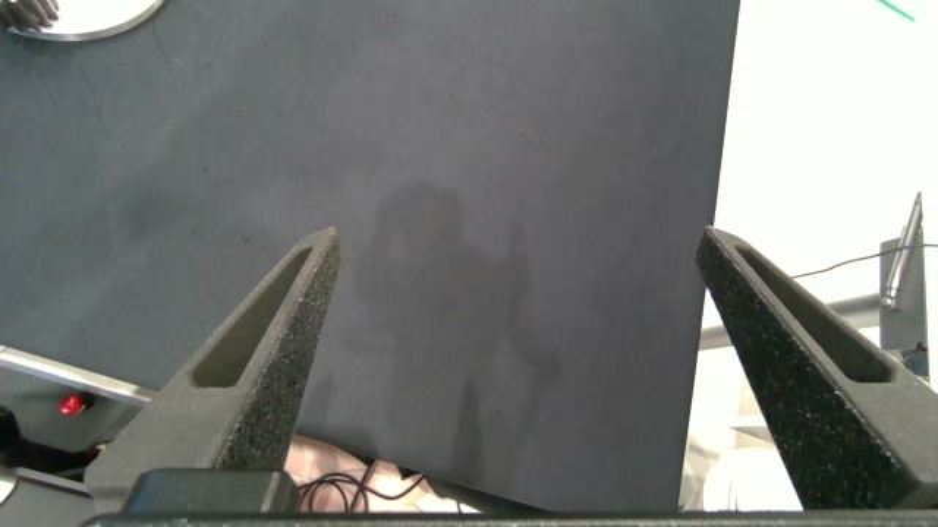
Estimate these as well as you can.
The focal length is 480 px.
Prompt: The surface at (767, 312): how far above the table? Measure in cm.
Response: 27.1

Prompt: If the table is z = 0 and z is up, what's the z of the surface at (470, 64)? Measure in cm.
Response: 0.0

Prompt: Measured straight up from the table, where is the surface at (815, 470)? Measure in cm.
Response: 27.8

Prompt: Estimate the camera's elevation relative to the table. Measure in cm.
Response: 34.4

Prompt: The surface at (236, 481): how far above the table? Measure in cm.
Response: 27.4

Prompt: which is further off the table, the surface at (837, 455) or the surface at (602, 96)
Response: surface at (837, 455)

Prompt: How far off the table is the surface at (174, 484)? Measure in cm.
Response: 27.2

